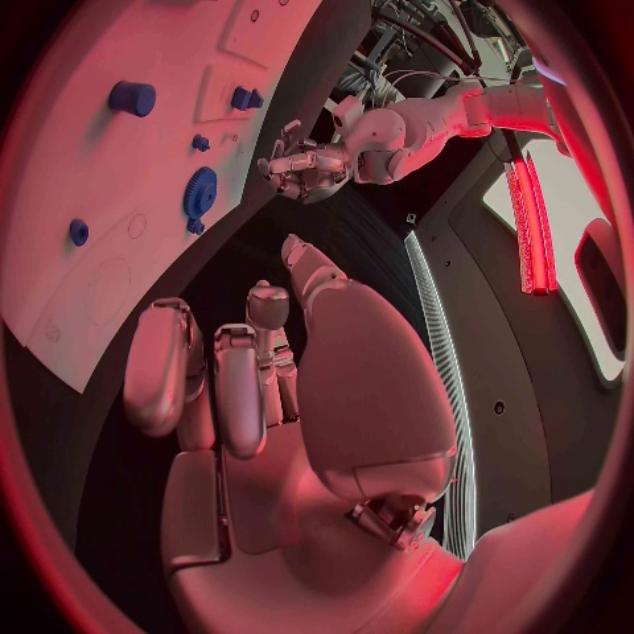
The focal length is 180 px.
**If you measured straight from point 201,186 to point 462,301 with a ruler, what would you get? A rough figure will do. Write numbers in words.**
Two hundred sixteen centimetres

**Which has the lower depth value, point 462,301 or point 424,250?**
Point 462,301

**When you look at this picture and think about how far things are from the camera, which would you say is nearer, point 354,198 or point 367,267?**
Point 367,267

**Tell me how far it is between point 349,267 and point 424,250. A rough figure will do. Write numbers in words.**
One hundred sixty-six centimetres

